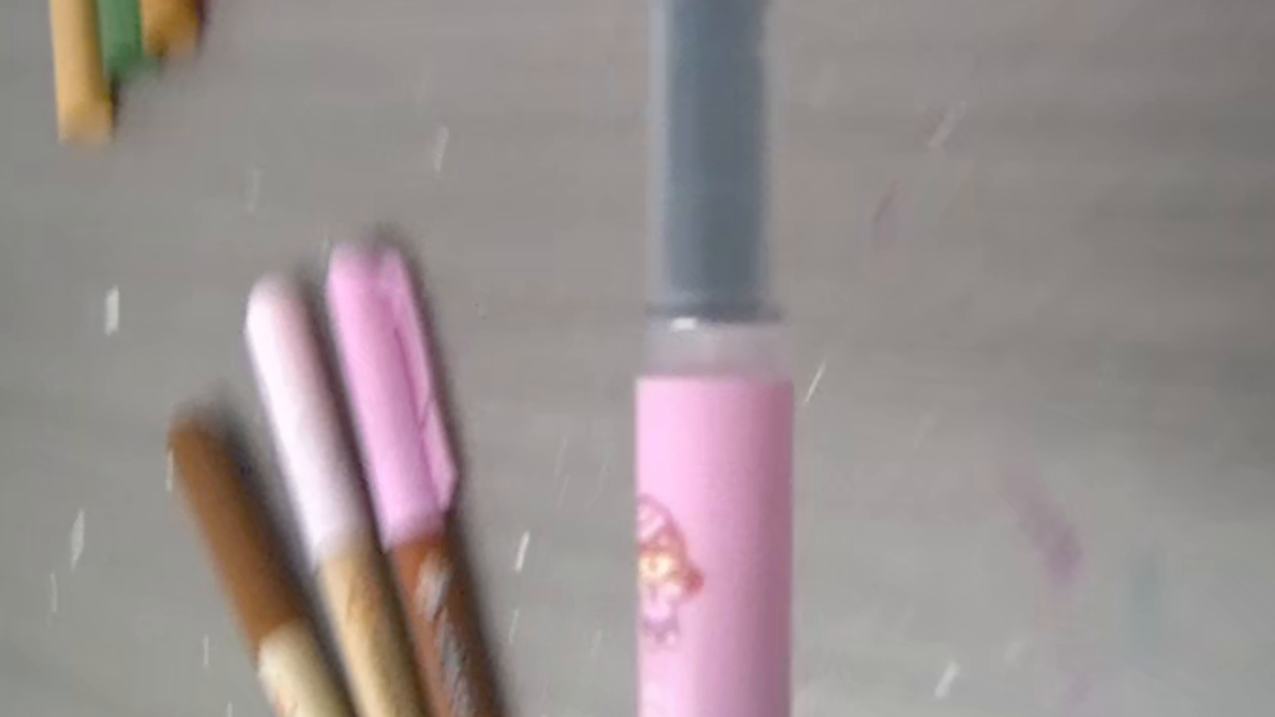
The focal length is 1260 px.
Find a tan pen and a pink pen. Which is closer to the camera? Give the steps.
Tan pen: at (199, 449), depth ≈ 29.6 cm
Pink pen: at (712, 402), depth ≈ 8.9 cm
Compare the depths: 8.9 < 29.6
Answer: pink pen
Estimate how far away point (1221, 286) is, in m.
0.19
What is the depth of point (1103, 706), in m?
0.19
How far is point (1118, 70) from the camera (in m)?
0.20
